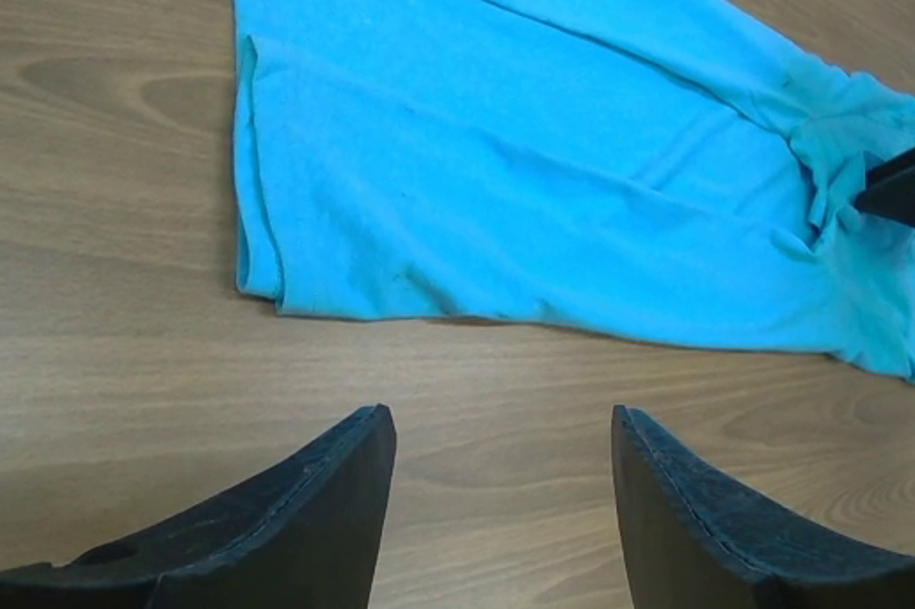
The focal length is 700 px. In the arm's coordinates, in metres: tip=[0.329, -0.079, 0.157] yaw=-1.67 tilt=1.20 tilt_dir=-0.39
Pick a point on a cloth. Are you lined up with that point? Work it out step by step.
Cloth: pixel (501, 119)
Spot straight below the gripper: (288, 453)
Offset right in the picture: about 0.093 m
Offset up in the picture: about 0.167 m
Picture right, in the arm's axes = (cos(yaw), sin(yaw)) = (cos(-1.67), sin(-1.67)) = (-0.099, -0.995)
Picture up, in the arm's axes = (-sin(yaw), cos(yaw)) = (0.995, -0.099)
Move = offset right * picture right + offset up * picture up = 0.093 * (-0.099, -0.995) + 0.167 * (0.995, -0.099) = (0.157, -0.109) m
Target = tip + move = (0.329, -0.079) + (0.157, -0.109) = (0.486, -0.188) m
Distance to move = sqrt(0.157^2 + (-0.109)^2) = 0.191 m
Lined up (within 0.02 m)? 0.191 >= 0.02, so no
